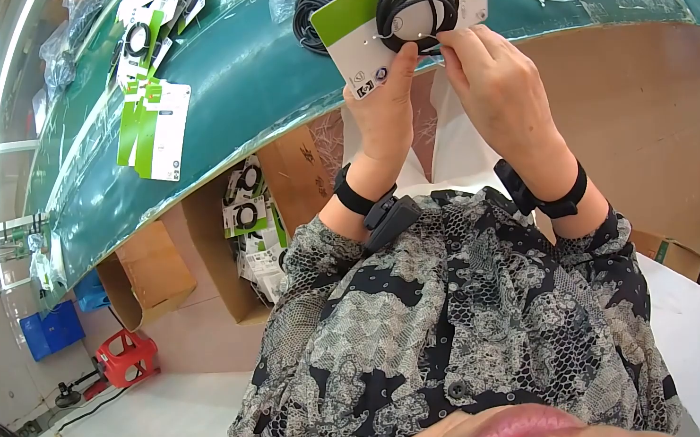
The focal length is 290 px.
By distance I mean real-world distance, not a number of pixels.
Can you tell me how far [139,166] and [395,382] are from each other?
598 mm

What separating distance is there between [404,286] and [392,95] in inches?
6.80

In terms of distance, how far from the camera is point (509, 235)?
0.927 feet

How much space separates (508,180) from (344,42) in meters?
0.207

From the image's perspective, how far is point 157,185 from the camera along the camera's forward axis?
51.0 cm

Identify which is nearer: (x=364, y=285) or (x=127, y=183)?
(x=364, y=285)

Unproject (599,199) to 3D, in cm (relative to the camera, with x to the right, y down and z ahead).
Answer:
(26.0, -2.3, 21.9)

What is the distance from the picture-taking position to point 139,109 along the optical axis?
1.467 feet

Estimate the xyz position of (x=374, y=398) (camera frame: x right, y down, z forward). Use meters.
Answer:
(0.016, 0.124, 0.173)

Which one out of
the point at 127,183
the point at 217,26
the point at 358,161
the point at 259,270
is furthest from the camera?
the point at 259,270

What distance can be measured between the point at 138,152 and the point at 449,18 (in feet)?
1.931

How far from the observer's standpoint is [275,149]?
0.821 meters

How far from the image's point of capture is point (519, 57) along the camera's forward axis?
16.2 cm

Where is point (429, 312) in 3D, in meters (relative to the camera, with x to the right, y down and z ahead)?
(0.064, 0.075, 0.219)

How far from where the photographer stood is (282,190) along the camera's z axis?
76.6cm

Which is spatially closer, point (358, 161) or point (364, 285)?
point (364, 285)

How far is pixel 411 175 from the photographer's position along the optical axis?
552 millimetres

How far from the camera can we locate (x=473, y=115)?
0.671 feet

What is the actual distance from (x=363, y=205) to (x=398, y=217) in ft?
0.133

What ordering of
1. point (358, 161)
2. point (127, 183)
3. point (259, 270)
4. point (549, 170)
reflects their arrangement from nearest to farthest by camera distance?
point (549, 170), point (358, 161), point (127, 183), point (259, 270)

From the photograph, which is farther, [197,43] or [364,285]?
[197,43]

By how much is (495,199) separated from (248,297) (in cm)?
80.4

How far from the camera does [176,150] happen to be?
0.479 meters
